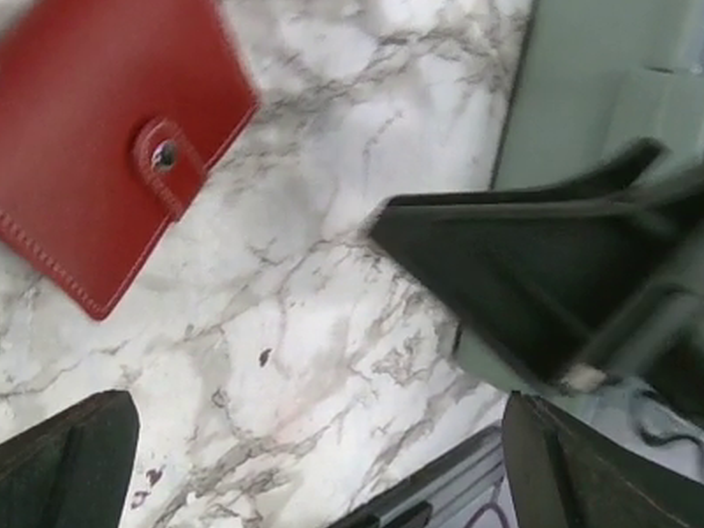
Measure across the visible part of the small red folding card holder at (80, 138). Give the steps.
Physical size ≈ 7.5 cm
Opposite edges: (17, 25), (205, 180)
Apparent size = sqrt((205 - 17)^2 + (180 - 25)^2) = 244 px
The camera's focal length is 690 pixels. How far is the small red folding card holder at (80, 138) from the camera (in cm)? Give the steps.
Distance = focal length * physical size / apparent size = 690 * 7.5 / 244 = 21.2 cm
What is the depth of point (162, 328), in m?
0.28
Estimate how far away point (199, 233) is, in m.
0.28
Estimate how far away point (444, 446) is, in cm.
63.1
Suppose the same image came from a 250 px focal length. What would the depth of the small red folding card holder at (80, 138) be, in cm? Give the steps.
Distance = focal length * physical size / apparent size = 250 * 7.5 / 244 = 7.7 cm
